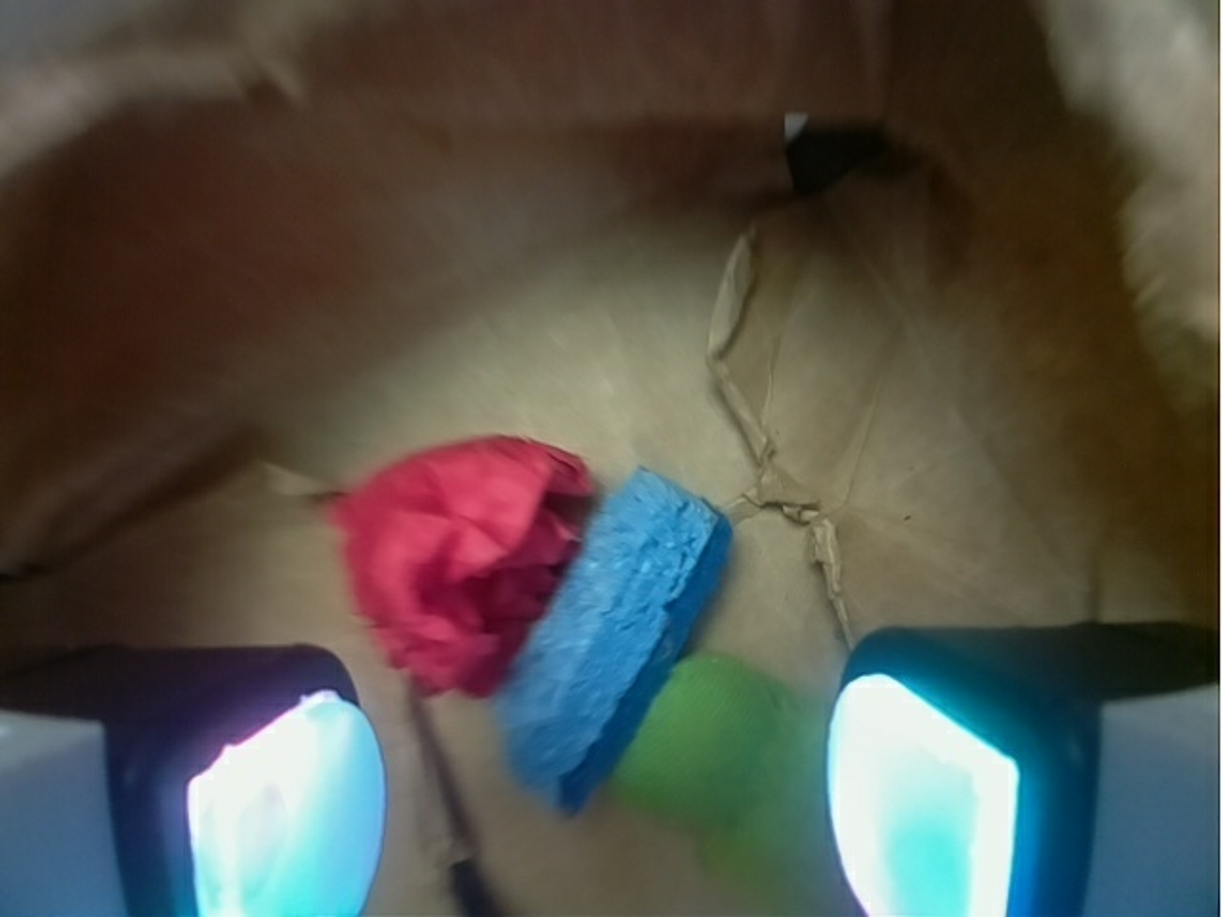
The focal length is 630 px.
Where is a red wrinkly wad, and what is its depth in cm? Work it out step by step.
Position in the image: (461, 549)
Edges: (446, 445), (509, 666)
Size in the image = sqrt((509 - 446)^2 + (666 - 445)^2) = 230 px
Real size ≈ 4.7 cm
Depth = focal length * real size / size in the image = 630 * 4.7 / 230 = 12.9 cm
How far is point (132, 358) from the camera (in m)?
0.138
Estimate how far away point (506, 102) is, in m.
0.119
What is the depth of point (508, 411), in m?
0.165
